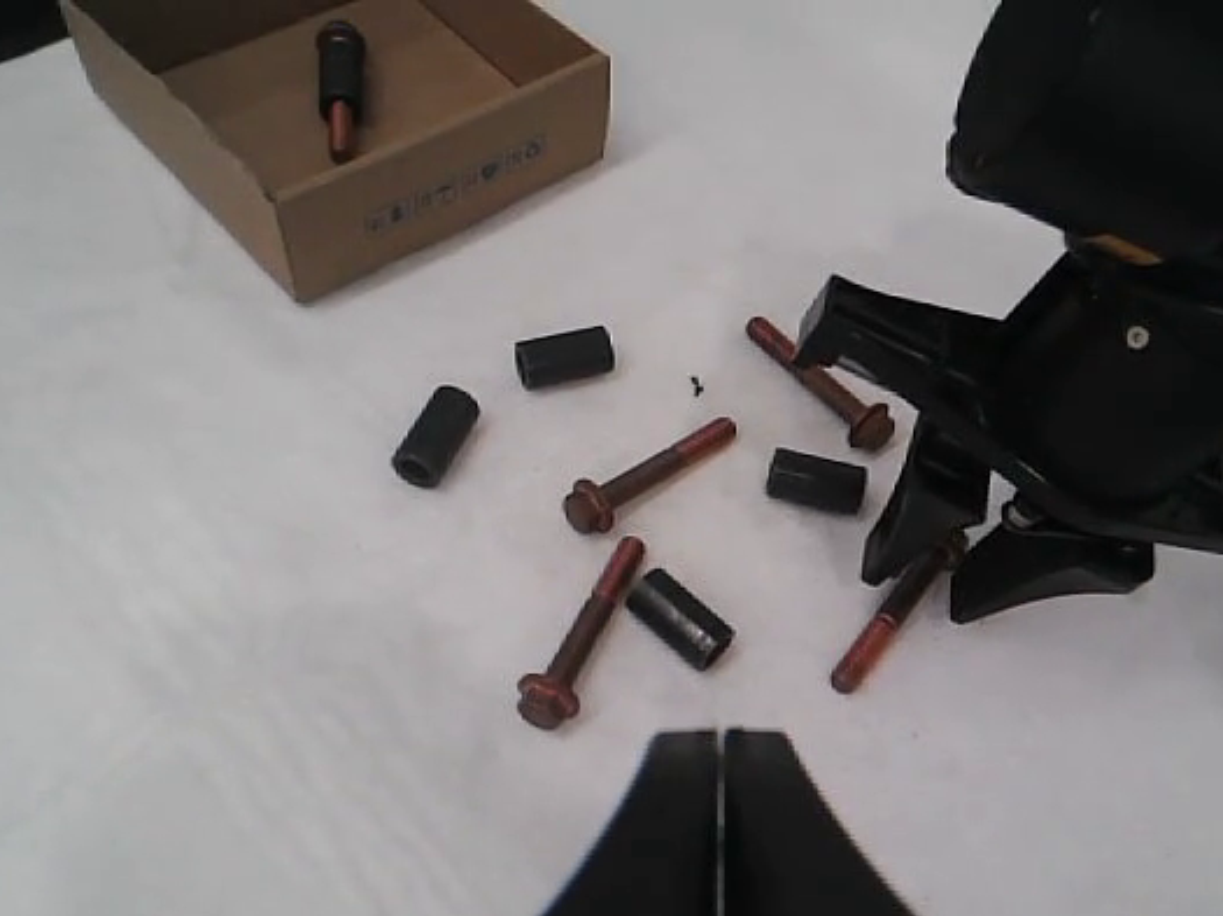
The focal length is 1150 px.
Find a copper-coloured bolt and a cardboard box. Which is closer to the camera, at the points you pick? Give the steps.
Copper-coloured bolt: at (595, 502), depth ≈ 38.1 cm
Cardboard box: at (485, 110), depth ≈ 42.5 cm
Comparison: 38.1 < 42.5
Answer: copper-coloured bolt
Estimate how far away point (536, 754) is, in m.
0.35
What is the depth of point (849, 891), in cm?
8.4
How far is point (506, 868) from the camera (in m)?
0.33
